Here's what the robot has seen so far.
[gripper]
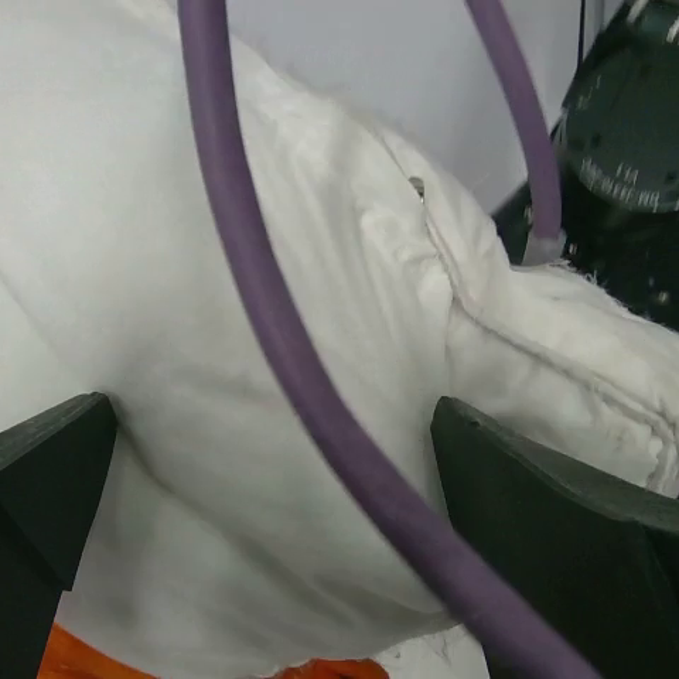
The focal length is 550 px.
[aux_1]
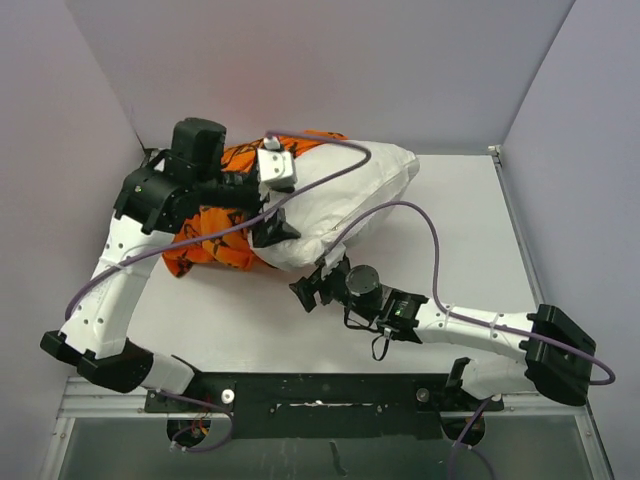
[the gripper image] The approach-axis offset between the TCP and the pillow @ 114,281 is 22 mm.
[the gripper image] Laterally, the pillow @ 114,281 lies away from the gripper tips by 42 mm left.
